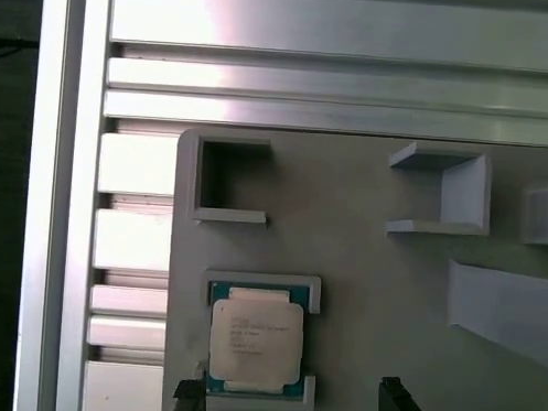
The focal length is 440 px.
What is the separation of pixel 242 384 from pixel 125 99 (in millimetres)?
157

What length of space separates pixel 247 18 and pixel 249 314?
153 millimetres

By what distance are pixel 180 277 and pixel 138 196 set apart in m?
0.05

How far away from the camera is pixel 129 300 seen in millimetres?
226

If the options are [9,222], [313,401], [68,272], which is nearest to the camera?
[313,401]

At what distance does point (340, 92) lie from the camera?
233 millimetres

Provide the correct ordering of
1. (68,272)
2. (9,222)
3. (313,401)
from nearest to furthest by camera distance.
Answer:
(313,401) → (68,272) → (9,222)

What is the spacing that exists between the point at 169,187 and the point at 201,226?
28 millimetres

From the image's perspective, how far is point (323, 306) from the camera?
0.22 m

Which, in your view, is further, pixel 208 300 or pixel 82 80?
pixel 82 80

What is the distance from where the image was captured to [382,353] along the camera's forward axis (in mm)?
218

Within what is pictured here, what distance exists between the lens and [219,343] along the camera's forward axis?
0.20 meters

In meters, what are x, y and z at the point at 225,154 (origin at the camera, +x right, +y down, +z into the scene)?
(-0.024, -0.025, 0.215)

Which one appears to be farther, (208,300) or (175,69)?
(175,69)

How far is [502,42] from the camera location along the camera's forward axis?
0.23 meters

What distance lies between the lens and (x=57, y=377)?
22.4 cm

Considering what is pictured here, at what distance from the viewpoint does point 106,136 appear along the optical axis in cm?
22.9

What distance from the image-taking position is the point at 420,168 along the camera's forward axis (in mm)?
219

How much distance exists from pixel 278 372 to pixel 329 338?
3.2 cm

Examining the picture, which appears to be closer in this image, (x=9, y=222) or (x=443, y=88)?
(x=443, y=88)

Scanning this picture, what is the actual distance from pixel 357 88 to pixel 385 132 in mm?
27

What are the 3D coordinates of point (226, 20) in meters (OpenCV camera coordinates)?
(-0.025, -0.097, 0.233)

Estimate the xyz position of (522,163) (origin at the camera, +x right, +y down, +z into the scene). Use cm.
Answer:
(12.7, -2.1, 22.5)
